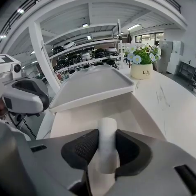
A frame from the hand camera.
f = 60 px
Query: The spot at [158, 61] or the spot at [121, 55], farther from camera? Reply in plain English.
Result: It would be the spot at [158, 61].
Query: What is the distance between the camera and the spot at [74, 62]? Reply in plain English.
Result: It's 1.51 metres away.
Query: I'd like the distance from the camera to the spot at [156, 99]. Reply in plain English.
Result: Its depth is about 0.16 metres.
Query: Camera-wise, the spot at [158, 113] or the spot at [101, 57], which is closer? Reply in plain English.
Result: The nearer one is the spot at [158, 113].
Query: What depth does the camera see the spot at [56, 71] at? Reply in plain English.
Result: That's 1.57 metres.
